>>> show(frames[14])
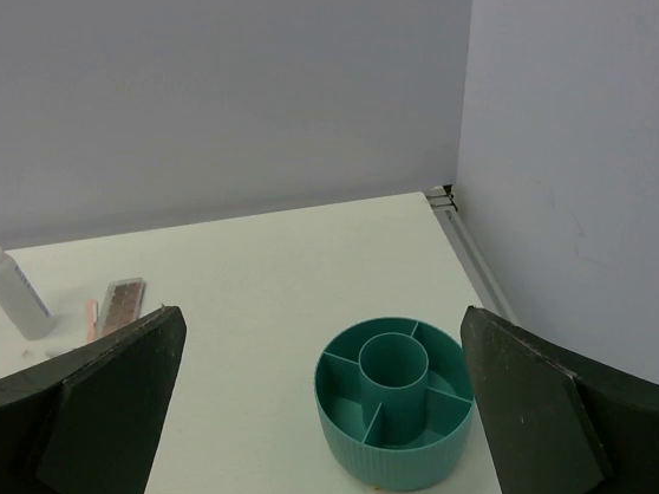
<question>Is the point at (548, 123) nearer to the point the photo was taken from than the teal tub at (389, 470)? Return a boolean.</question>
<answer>False</answer>
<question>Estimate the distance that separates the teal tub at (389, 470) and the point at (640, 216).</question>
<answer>It comes to 12.2 inches.</answer>
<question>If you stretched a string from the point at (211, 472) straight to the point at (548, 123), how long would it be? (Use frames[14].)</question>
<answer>20.6 inches or so.</answer>
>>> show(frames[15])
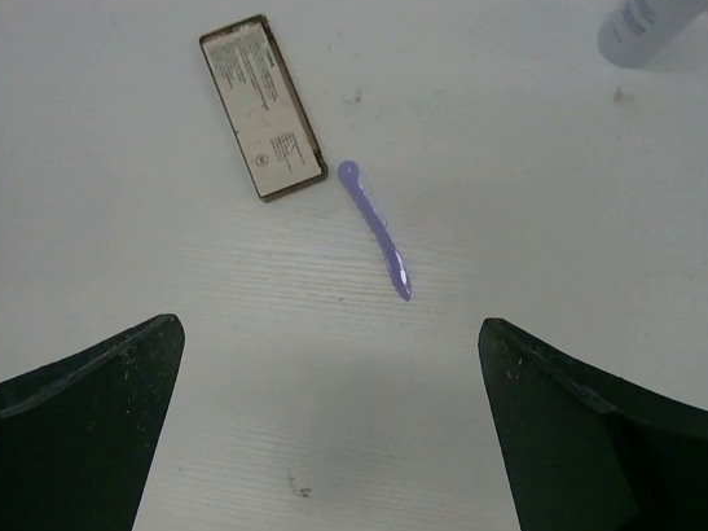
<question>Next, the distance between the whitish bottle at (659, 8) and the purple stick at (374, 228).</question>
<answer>Approximately 8.7 inches.</answer>
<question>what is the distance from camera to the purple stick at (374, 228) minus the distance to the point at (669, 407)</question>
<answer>10.7 inches farther.</answer>
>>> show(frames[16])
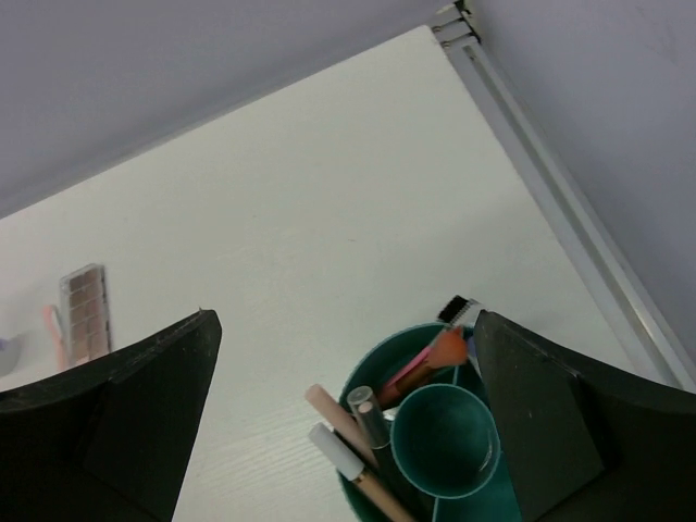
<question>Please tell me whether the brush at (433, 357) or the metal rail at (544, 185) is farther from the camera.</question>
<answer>I'd go with the metal rail.</answer>
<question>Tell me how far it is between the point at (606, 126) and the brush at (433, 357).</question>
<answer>Around 10.2 inches, point to point.</answer>
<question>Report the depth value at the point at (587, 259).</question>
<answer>15.3 inches.</answer>
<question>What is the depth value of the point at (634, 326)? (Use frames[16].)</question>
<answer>Approximately 14.2 inches.</answer>
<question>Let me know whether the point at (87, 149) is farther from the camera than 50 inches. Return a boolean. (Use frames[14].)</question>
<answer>False</answer>
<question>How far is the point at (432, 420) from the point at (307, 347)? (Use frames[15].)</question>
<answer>About 3.8 inches apart.</answer>
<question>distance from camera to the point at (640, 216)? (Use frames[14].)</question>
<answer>16.0 inches.</answer>
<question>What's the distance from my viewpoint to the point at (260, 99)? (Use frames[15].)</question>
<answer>It's roughly 13.9 inches from the lens.</answer>
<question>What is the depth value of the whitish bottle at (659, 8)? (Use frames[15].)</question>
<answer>12.1 inches.</answer>
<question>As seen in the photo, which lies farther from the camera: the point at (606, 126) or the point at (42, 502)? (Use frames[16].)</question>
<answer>My answer is the point at (606, 126).</answer>
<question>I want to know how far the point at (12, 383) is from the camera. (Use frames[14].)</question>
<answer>About 3.3 inches.</answer>
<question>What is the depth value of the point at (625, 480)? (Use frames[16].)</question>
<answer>It's about 2.7 inches away.</answer>
